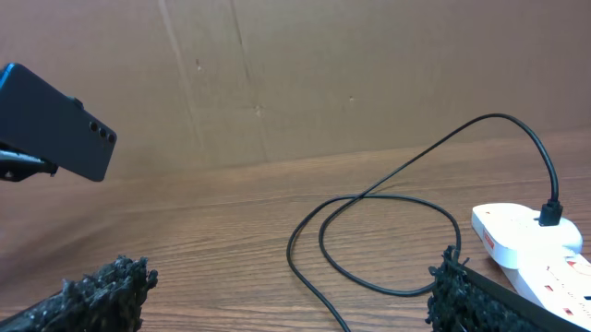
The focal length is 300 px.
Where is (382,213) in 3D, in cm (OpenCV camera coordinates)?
(12.7, 6.9, 42.4)

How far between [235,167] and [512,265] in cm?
52.7

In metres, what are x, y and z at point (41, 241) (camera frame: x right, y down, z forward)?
(-0.452, 0.137, 0.532)

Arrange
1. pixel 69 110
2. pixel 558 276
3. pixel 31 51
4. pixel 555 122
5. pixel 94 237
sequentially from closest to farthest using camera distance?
pixel 558 276
pixel 69 110
pixel 94 237
pixel 555 122
pixel 31 51

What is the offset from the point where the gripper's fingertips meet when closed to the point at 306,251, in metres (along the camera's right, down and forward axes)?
(0.017, 0.076, 0.288)

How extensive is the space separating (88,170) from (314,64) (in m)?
0.408

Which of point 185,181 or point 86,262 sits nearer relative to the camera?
point 86,262

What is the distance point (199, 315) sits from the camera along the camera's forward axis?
12.64 inches

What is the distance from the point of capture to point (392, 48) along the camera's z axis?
0.538 m

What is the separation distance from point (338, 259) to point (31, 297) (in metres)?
0.413

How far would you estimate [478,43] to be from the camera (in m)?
0.515

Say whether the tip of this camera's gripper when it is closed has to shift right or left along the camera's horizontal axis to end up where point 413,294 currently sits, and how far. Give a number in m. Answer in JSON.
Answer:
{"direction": "right", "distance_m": 0.119}

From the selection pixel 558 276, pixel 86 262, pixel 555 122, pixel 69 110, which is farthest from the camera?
pixel 555 122

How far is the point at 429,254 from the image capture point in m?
0.339

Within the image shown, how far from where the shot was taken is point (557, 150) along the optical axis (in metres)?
0.487

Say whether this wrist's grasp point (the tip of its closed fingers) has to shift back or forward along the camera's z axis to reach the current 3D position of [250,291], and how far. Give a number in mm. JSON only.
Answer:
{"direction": "forward", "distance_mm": 244}

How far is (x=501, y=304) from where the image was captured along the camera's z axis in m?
0.067

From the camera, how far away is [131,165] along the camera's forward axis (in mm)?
726

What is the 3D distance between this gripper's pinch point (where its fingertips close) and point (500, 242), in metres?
0.263

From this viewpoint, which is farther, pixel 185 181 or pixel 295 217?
pixel 185 181

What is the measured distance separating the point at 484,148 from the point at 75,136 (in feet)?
2.081

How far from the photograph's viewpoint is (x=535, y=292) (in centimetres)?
24.8

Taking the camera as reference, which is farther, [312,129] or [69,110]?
[312,129]

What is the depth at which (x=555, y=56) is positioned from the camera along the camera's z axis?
50.8 cm

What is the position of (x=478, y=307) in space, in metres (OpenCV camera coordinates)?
(0.047, 0.036, 0.074)

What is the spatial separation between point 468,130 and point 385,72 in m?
0.200

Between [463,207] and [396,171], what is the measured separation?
13.2 cm
